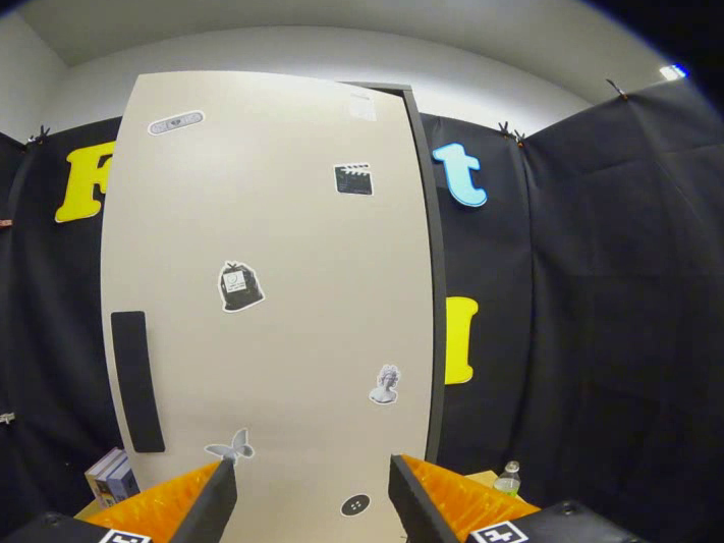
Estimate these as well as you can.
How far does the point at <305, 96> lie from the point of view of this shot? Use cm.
around 36.6 centimetres
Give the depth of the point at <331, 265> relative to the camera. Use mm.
around 347 millimetres
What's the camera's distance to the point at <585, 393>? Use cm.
around 85.6 centimetres
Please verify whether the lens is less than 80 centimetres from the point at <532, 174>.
no
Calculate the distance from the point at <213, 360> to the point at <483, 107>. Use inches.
around 60.6 inches
